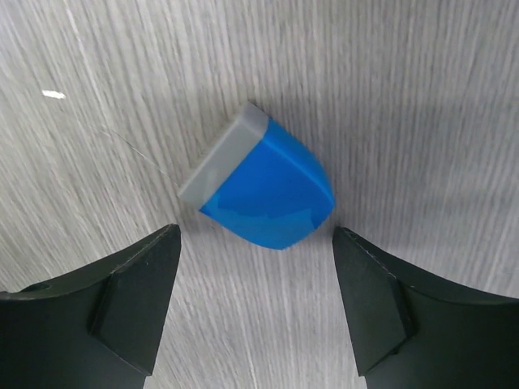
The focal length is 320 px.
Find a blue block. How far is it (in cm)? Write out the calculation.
Location: (272, 198)
Edges: (212, 147), (316, 228)
Apparent span = √((316 − 212)² + (228 − 147)²) = 132 px
True span ≈ 5.2 cm
Distance = focal length × true span ÷ apparent span = 320 × 5.2 ÷ 132 = 12.6 cm
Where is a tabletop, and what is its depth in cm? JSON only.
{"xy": [122, 96], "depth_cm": 12.4}
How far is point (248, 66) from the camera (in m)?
0.115
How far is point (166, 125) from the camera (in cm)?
12.9
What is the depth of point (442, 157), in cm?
12.7
